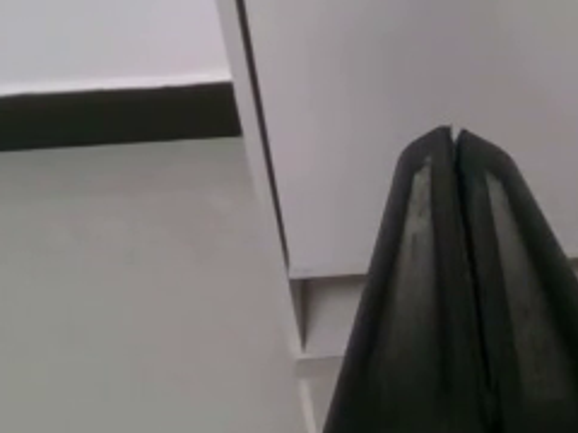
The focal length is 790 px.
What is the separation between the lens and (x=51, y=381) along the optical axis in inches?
22.44

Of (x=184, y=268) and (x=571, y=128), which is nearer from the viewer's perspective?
(x=571, y=128)

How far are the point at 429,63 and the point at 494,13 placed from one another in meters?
0.035

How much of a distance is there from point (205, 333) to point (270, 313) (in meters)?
0.048

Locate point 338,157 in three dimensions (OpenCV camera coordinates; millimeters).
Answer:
(24, -28, 374)

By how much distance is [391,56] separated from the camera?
0.324 metres

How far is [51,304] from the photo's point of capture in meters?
0.602

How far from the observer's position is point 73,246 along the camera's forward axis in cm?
62.5

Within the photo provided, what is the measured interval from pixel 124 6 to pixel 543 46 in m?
0.347

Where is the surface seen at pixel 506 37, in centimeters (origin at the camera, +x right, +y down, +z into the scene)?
(9.0, -7.4, 31.7)

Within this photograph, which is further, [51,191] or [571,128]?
[51,191]

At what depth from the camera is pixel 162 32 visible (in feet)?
1.943

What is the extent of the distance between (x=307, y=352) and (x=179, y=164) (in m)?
0.201

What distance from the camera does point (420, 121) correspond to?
0.355 m

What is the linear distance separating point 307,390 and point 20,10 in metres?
0.335

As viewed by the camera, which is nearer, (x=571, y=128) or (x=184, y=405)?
(x=571, y=128)

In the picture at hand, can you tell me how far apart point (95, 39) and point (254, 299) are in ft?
0.735

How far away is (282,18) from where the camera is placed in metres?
0.308

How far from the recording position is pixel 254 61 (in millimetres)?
324

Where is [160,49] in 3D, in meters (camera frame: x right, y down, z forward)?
(-0.095, -0.126, 0.604)

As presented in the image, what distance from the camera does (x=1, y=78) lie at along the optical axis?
0.627 metres
